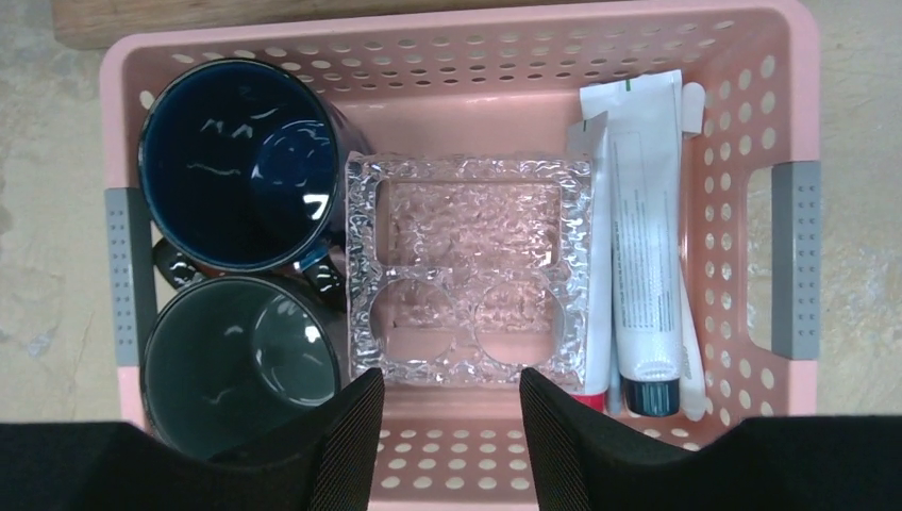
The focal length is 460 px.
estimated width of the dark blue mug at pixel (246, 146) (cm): 9
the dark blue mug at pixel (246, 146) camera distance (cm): 25
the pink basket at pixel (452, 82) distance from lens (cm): 25
